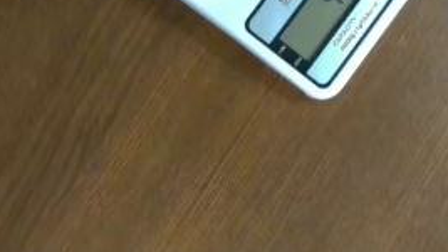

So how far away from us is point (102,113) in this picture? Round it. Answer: Somewhere near 0.31 m.
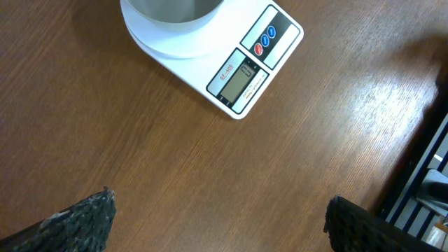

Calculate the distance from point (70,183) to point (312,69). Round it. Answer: Roughly 0.36 m.
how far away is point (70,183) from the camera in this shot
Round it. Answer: About 0.29 m.
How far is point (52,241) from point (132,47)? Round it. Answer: The distance is about 0.29 m.
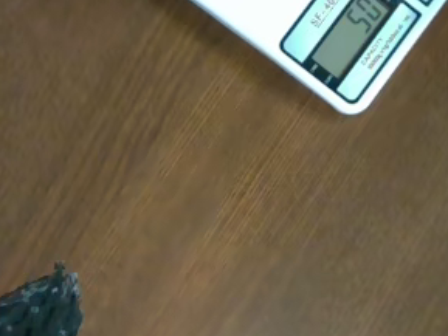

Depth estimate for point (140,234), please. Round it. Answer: The camera is 0.32 m from point (140,234).
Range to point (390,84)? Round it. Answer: Approximately 0.29 m.
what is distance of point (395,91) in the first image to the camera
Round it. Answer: Around 0.30 m.
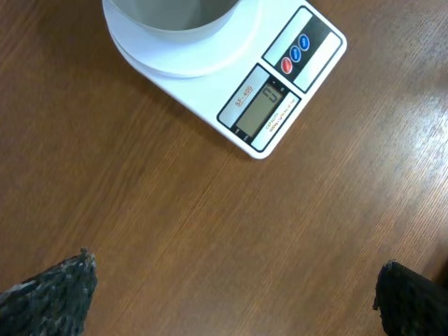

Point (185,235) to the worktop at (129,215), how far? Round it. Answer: ~0.06 m
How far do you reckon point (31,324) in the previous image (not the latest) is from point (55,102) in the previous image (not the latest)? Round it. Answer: approx 0.25 m
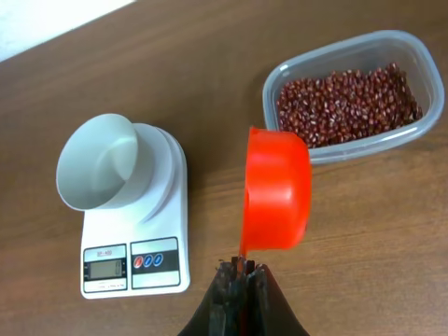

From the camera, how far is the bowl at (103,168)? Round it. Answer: Approximately 0.42 m.
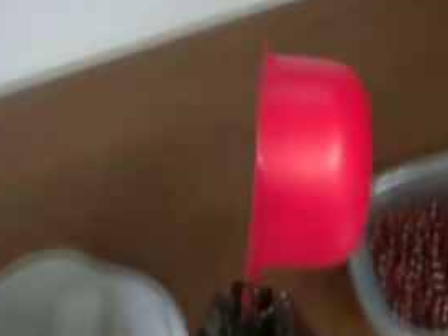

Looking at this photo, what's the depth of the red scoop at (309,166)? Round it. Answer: The red scoop at (309,166) sits about 0.09 m away.
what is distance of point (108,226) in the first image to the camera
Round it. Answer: It's roughly 0.31 m from the lens.
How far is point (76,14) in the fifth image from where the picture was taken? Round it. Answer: That's 0.61 m.
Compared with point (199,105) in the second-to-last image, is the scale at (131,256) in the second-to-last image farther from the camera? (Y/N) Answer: N.
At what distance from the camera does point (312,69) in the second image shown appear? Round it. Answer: 0.32 m or so.
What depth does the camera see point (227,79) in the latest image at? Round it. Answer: That's 0.55 m.
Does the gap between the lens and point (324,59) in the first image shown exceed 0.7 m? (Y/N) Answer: N.
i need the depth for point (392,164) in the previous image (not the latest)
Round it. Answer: Roughly 0.31 m.
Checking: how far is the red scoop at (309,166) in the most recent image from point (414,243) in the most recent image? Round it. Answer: My estimate is 0.26 m.
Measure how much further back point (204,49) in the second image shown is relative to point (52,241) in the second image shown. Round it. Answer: About 0.21 m.
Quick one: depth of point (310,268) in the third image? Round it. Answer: Estimated at 0.30 m.
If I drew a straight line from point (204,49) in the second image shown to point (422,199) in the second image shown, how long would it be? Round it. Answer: Straight line: 0.34 m.
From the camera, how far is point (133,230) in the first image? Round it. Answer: Estimated at 0.31 m.
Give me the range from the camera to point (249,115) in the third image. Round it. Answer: Depth: 0.30 m.
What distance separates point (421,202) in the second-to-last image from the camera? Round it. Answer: Looks like 0.29 m.
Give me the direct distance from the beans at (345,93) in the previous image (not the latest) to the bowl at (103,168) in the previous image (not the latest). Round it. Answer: Best guess: 0.32 m.
